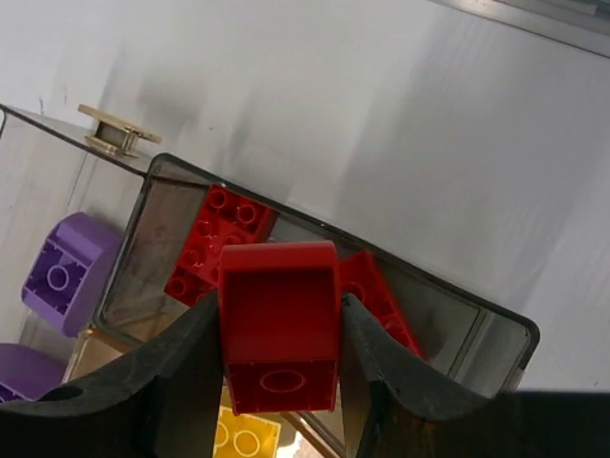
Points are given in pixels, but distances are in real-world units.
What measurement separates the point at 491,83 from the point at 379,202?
0.248 ft

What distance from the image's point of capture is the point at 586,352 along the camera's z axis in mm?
227

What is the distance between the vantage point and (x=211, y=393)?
0.400 feet

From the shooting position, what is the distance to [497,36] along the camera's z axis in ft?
0.76

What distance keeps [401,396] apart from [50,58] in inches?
11.57

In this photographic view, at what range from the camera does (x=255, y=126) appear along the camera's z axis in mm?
259

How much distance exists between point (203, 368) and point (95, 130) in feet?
0.54

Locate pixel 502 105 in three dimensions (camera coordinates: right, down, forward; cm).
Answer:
(9.2, -5.7, 23.3)

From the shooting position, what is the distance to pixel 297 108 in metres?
0.25

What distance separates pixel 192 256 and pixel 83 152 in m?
0.10

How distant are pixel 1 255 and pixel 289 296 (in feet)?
0.66

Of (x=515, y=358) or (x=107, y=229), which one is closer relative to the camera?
(x=515, y=358)

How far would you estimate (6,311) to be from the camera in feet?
0.94

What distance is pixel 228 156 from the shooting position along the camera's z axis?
263 mm

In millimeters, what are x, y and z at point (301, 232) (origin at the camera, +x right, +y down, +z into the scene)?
(-2, 2, 248)

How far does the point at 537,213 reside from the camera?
230mm

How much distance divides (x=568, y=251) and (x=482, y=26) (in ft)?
0.37

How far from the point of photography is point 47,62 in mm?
287

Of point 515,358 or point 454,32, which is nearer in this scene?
point 515,358

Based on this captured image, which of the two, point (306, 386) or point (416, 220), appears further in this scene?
point (416, 220)

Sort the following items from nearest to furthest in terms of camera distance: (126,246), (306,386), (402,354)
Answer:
(402,354)
(306,386)
(126,246)

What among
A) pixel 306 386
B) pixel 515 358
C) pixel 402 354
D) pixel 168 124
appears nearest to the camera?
pixel 402 354

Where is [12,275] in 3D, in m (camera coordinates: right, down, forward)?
(-0.169, 0.027, 0.283)
